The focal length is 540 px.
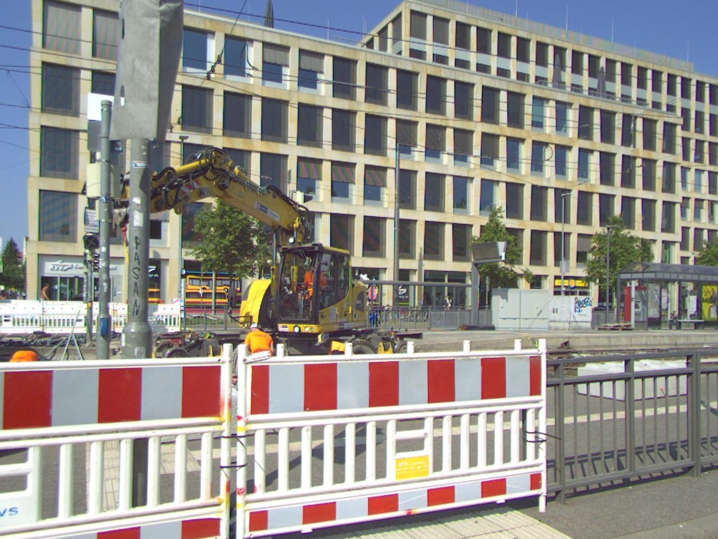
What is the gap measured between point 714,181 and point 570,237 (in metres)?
41.3

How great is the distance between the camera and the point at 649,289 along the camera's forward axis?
90.8ft

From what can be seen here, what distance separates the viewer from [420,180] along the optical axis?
43.5 m

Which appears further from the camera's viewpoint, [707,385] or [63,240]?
[63,240]

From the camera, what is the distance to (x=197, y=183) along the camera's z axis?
9.65 m

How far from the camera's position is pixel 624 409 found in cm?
732

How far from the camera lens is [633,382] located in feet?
27.6

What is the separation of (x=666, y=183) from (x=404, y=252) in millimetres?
31327

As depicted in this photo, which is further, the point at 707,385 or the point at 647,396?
the point at 707,385

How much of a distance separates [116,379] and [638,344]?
18093 mm

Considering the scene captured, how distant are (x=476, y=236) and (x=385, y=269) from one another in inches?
273

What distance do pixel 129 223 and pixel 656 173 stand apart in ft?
204

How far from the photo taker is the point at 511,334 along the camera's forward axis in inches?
706

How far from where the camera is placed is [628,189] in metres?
54.6

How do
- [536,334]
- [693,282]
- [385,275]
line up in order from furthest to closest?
1. [385,275]
2. [693,282]
3. [536,334]

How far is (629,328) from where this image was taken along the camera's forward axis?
22998 mm

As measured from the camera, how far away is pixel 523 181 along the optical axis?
48.5 metres

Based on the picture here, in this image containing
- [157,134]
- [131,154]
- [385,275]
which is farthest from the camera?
[385,275]

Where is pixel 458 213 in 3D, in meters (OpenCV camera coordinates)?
(7.93, -4.31, 45.20)

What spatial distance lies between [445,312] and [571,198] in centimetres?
3280

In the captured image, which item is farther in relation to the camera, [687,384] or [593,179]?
[593,179]

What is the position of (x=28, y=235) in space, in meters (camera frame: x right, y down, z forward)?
(-19.64, -1.95, 30.22)

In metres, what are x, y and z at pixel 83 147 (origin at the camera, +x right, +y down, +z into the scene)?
(-3.09, -1.32, 5.79)
